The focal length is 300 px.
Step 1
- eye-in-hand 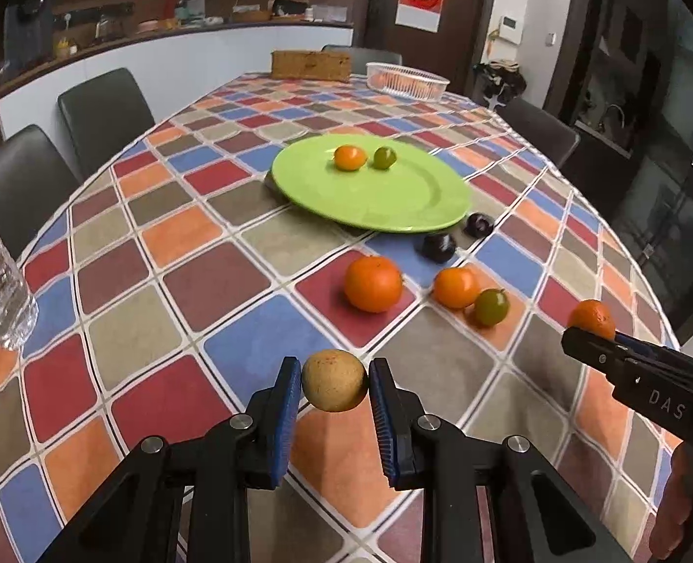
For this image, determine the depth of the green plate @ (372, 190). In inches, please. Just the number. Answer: 12.1
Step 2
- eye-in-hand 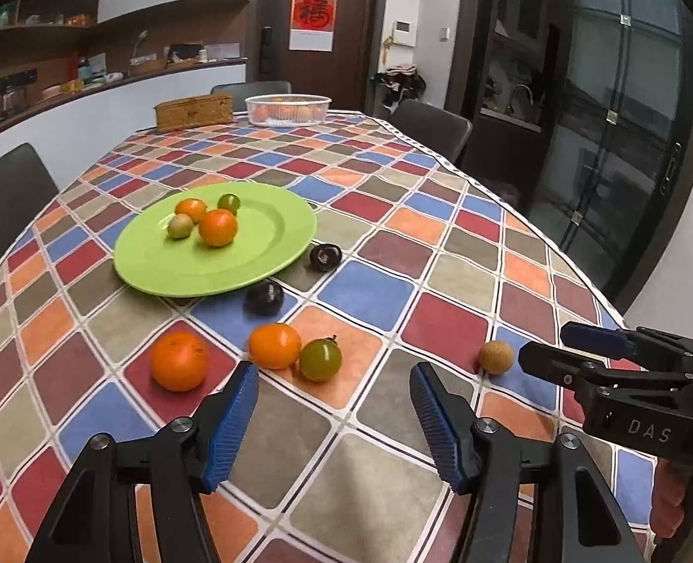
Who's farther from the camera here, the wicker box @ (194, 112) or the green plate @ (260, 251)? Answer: wicker box
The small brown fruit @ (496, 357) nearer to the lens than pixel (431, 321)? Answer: Yes
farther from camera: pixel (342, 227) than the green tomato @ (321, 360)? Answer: Yes
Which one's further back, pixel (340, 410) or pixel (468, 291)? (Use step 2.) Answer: pixel (468, 291)
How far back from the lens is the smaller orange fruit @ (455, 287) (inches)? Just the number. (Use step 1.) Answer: 7.9
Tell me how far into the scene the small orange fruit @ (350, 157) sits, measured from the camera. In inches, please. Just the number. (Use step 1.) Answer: 12.4
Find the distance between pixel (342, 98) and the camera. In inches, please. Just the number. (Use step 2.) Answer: 82.9
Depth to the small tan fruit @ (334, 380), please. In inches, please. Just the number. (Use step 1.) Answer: 4.2
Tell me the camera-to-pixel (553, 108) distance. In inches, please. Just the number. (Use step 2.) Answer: 37.9
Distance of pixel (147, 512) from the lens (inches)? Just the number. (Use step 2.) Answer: 3.9
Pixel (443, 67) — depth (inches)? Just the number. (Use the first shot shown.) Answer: 72.6
